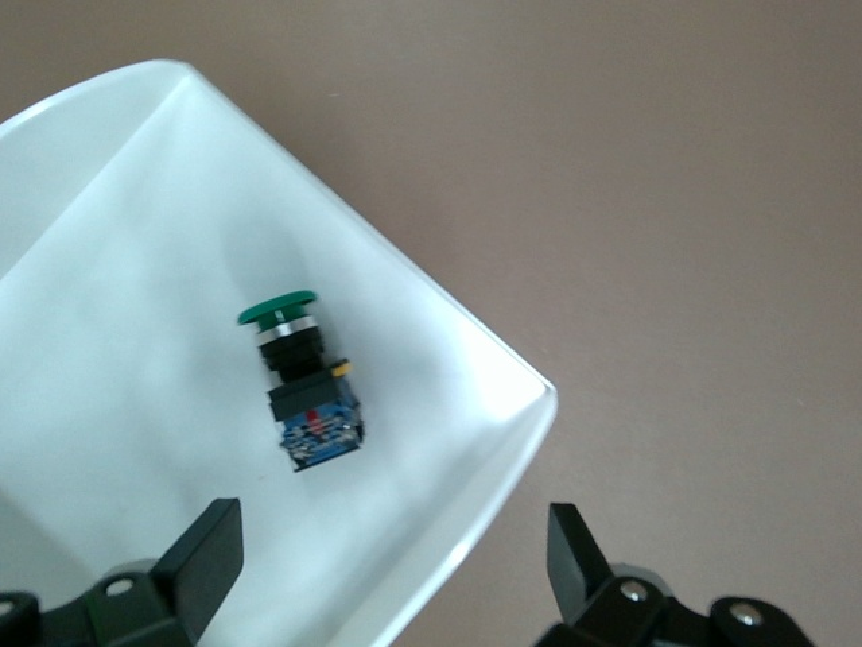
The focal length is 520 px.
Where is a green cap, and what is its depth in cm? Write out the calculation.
Location: (283, 309)
Endpoints: (241, 324), (315, 297)
Size in pixels = √((315 - 241)² + (324 - 297)²) = 79 px
Real size ≈ 3.8 cm
Distance = focal length · real size / size in pixels = 520 · 3.8 / 79 = 25.0 cm
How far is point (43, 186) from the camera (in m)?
0.25
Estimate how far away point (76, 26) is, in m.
0.34
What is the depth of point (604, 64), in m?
0.33
